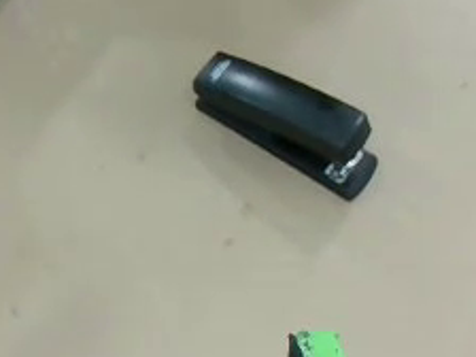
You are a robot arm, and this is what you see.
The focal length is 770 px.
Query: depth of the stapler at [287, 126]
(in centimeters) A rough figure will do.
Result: 43 cm
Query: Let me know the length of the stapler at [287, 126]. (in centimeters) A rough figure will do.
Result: 12 cm
